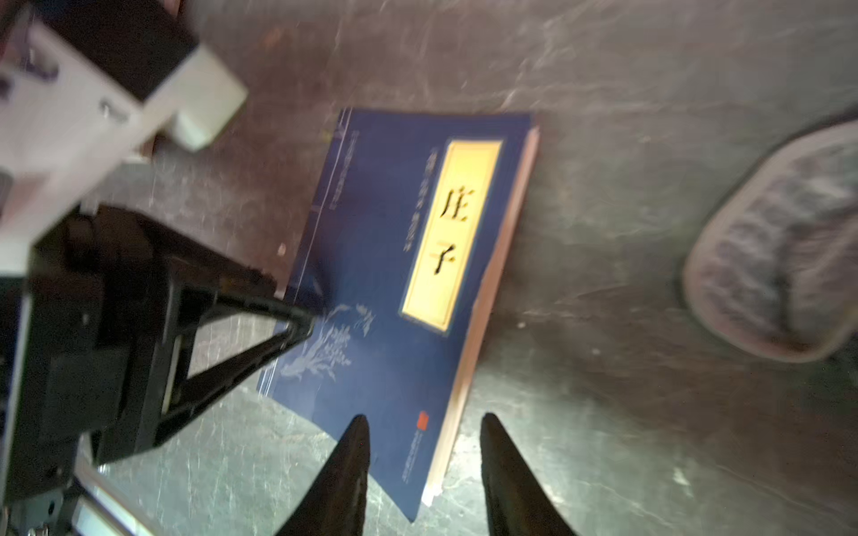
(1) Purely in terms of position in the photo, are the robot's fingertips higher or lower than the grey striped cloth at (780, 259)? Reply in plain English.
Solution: The robot's fingertips are lower in the photo.
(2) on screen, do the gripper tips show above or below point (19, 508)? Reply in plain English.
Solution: The gripper tips appear above point (19, 508) in the photo.
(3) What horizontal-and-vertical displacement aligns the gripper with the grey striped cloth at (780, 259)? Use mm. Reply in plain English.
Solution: Approximately 169 mm right and 26 mm up.
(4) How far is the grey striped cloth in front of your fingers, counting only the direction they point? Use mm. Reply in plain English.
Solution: Looks like 68 mm.
